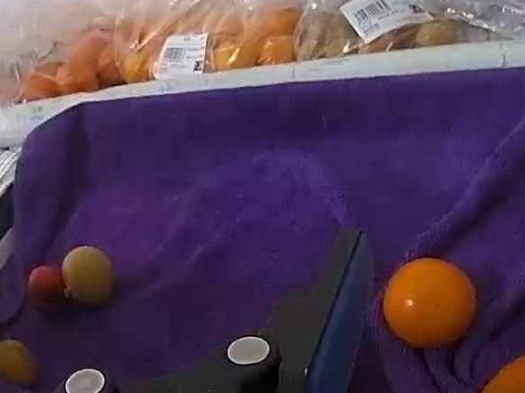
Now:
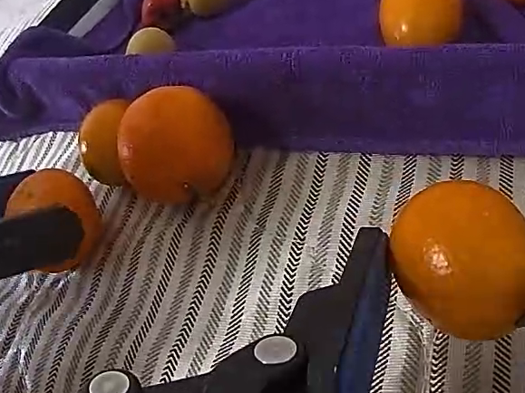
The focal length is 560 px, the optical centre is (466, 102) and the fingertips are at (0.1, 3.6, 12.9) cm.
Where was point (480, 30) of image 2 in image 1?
[375, 383]
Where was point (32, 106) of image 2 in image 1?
out of view
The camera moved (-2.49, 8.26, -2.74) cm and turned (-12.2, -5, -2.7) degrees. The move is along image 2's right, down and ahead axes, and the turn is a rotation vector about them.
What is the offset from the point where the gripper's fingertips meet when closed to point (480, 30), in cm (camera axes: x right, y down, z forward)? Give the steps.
Match in image 1: (375, 383)
Lens distortion: too large to triangulate
Estimated depth ≈ 21.8 cm
Right of the camera = (x - centre x) × depth / focal length = (480 - 466) × 21.8 / 560 = 0.5 cm
Down from the camera = (y - centre y) × depth / focal length = (30 - 102) × 21.8 / 560 = -2.8 cm
From the fingertips = (right, down, depth) - fingertips = (0.5, -2.8, 21.8) - (0.1, 3.6, 12.9) = (0.4, -6.4, 8.9) cm
Between the fingers? no
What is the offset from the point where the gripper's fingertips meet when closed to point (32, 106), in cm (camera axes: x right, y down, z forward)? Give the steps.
Match in image 1: out of view, so can't triangulate
Estimated depth ≈ 22.1 cm
Right of the camera ≈ -22.0 cm
Down from the camera ≈ 0.2 cm
From the fingertips = (right, down, depth) - fingertips = (-22.0, 0.2, 22.1) - (0.1, 3.6, 12.9) = (-22.1, -3.4, 9.2) cm
Between the fingers? no
